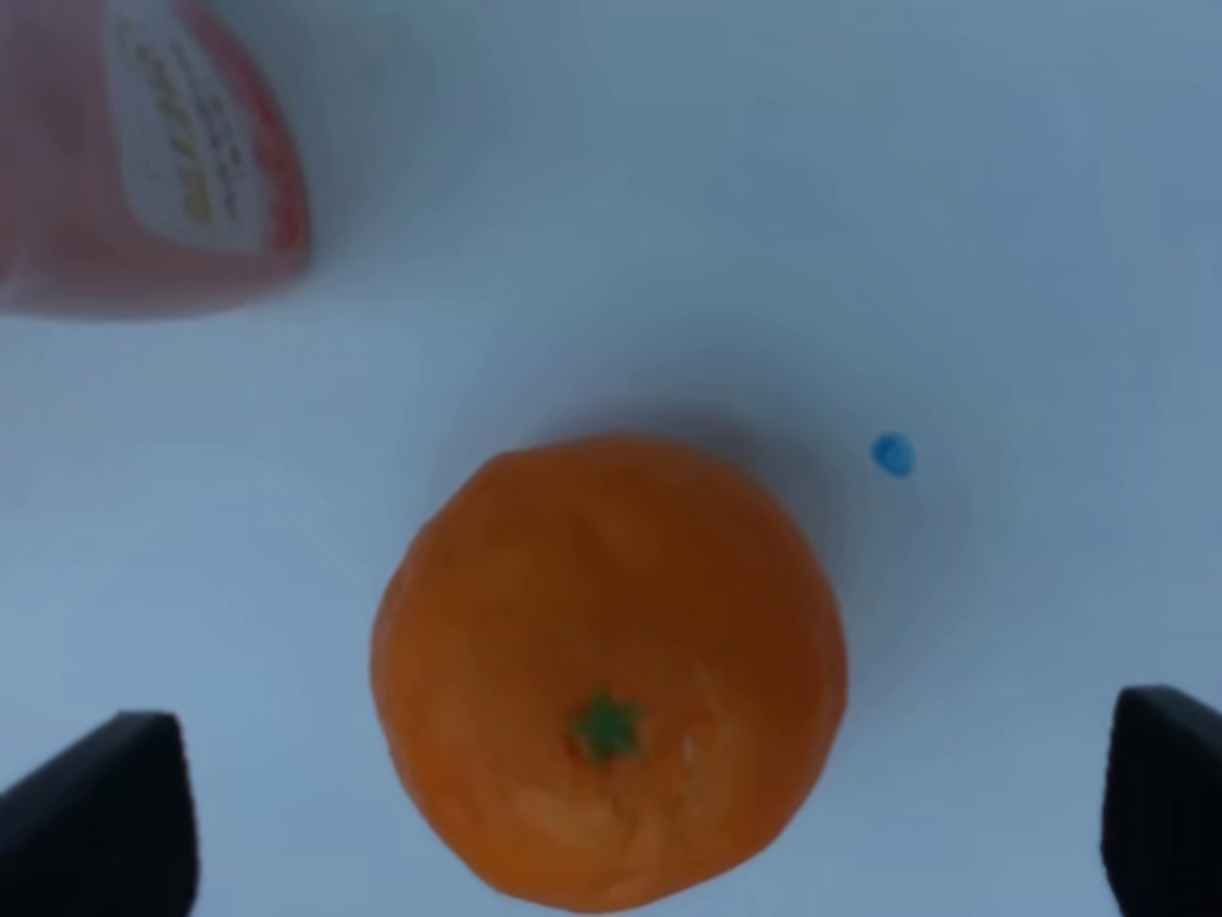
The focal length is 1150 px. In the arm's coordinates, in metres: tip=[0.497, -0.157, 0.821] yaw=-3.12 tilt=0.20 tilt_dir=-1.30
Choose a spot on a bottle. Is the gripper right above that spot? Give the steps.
Bottle: at (155, 195)
Going straight down, the gripper lands at: (655, 623)
Offset right in the image ≈ -0.065 m
Offset up in the image ≈ 0.059 m
Image right, in the arm's axes = (cos(yaw), sin(yaw)) = (cos(-3.12), sin(-3.12)) = (-1.000, -0.022)
Image up, in the arm's axes = (-sin(yaw), cos(yaw)) = (0.022, -1.000)
Move = offset right × image right + offset up × image up = -0.065 × (-1.000, -0.022) + 0.059 × (0.022, -1.000) = (0.066, -0.058) m
New position = tip + move = (0.497, -0.157) + (0.066, -0.058) = (0.563, -0.215) m
Length of the move = √(0.066² + (-0.058)²) = 0.088 m
Lined up (within 0.02 m)? 0.088 ≥ 0.02, so no
